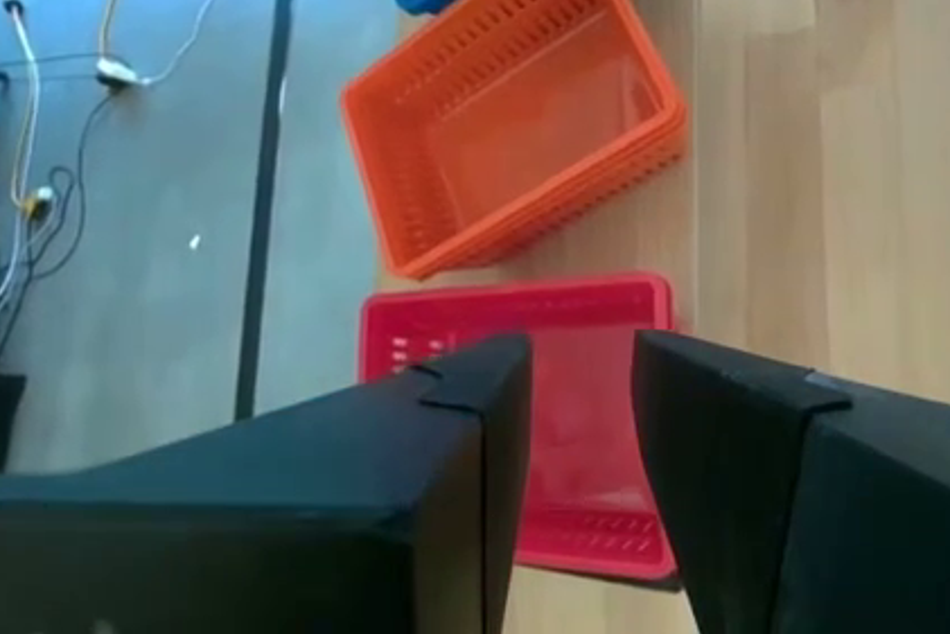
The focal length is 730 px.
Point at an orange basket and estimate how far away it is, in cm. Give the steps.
Pixel: (520, 113)
Edges: (366, 185), (642, 28)
Size in pixels = √((642 - 366)² + (185 - 28)²) = 318 px
Real size ≈ 15.5 cm
Depth = focal length · real size / size in pixels = 730 · 15.5 / 318 = 35.6 cm
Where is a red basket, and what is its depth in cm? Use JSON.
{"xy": [590, 533], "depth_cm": 30.3}
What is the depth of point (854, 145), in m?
0.460
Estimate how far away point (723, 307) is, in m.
0.482
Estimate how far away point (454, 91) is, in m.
0.402
